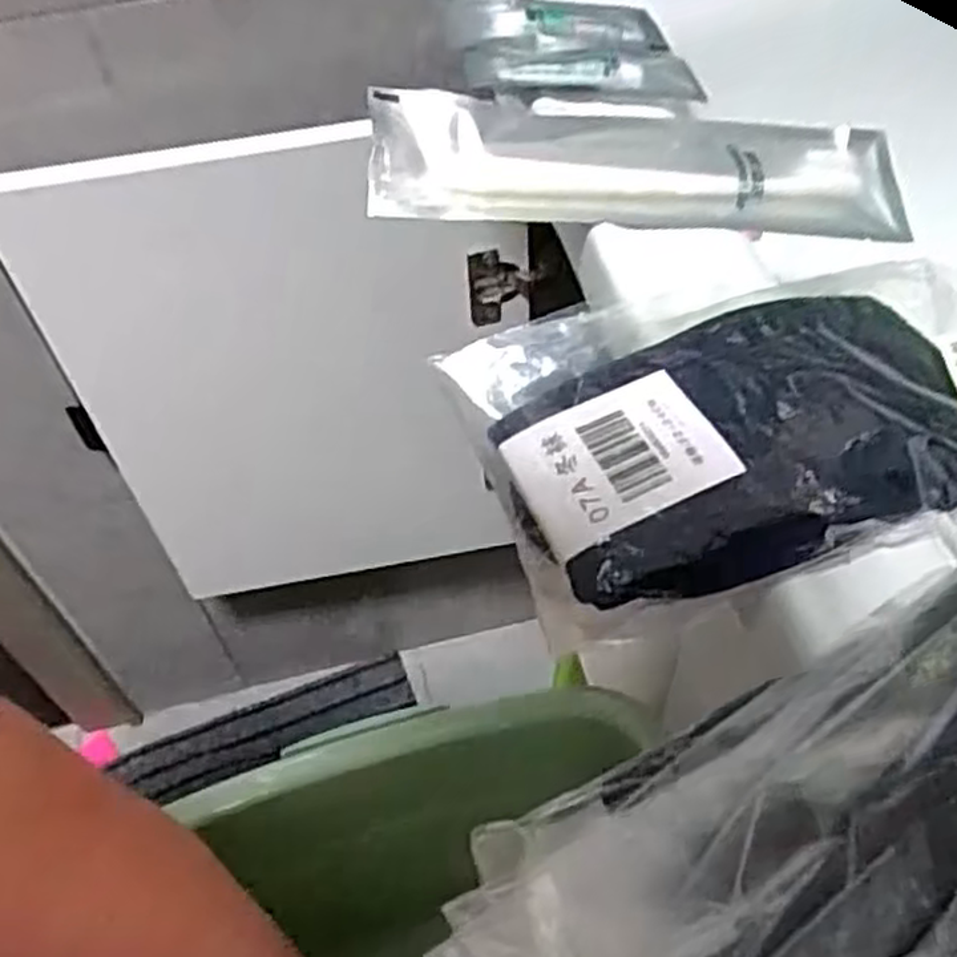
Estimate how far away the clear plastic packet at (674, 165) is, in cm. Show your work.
Edge pixels: (370, 151), (896, 175)
Actual span ≈ 20.7 cm
Span in the image = √((896 − 370)² + (175 − 151)²) = 527 px
Focal length ≈ 960 px
Distance from the camera = focal length × actual span / span in the image = 960 × 20.7 / 527 = 37.7 cm
